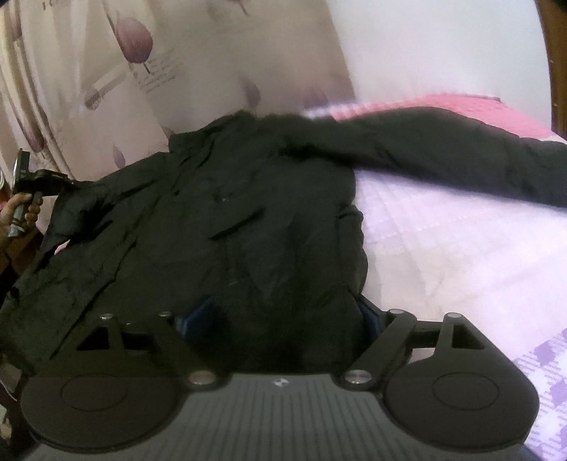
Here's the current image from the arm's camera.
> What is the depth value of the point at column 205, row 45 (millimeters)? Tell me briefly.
Roughly 483 millimeters.
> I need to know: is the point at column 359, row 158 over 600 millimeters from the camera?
no
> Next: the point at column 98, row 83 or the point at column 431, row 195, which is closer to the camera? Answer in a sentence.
It looks like the point at column 431, row 195 is nearer.
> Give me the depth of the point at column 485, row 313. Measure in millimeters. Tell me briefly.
Looks like 123 millimeters.
